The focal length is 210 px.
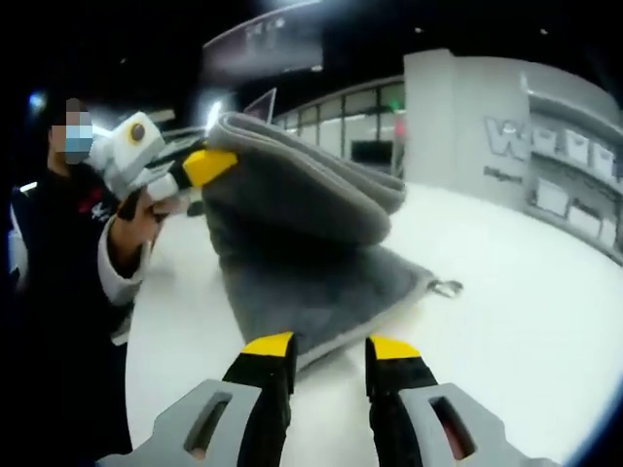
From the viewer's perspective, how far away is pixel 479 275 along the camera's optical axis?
22.3 centimetres

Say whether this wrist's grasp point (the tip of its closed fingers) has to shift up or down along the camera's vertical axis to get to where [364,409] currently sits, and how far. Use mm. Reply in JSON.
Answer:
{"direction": "down", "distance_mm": 48}

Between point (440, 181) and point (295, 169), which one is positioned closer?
point (295, 169)

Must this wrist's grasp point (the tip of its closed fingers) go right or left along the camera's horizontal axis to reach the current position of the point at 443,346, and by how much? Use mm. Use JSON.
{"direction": "right", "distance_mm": 87}

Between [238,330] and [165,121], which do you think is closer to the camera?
[238,330]

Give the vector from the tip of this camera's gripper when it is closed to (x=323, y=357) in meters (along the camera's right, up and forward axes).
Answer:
(-0.012, -0.030, 0.008)

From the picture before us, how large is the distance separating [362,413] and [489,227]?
1.770 ft

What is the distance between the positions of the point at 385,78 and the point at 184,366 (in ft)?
14.22

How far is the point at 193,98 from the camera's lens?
3.01 meters

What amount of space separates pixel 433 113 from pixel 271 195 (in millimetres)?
2827

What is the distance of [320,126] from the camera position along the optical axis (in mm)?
4712

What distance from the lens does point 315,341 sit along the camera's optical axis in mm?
119

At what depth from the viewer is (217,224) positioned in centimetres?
20.9

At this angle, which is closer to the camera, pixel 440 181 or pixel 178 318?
pixel 178 318

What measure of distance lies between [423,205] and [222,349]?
61.5 centimetres

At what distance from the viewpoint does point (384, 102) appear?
10.527 feet

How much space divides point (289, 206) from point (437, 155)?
2684 millimetres

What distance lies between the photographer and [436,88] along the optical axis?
1.82 meters

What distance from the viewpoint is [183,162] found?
0.472 ft

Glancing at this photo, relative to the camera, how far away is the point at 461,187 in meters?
2.17

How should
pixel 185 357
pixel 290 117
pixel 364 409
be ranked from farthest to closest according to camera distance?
pixel 290 117 → pixel 185 357 → pixel 364 409

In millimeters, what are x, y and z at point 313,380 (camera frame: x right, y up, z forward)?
(-7, -94, 117)

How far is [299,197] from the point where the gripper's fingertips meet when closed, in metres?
0.11

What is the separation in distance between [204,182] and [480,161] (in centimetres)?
281.0

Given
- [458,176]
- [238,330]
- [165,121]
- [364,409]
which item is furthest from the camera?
[165,121]

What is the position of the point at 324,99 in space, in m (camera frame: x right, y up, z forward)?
(0.011, 3.476, 4.197)

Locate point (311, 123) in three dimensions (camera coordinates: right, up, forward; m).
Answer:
(-0.353, 3.193, 4.904)
